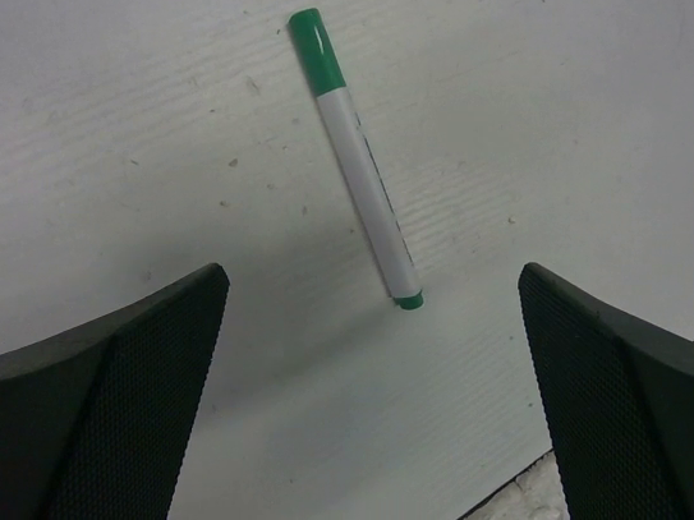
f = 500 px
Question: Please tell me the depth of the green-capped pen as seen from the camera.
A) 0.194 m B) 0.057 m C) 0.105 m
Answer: A) 0.194 m

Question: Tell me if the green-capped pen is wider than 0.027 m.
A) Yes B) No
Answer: B) No

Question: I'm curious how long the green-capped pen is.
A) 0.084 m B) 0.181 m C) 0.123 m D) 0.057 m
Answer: C) 0.123 m

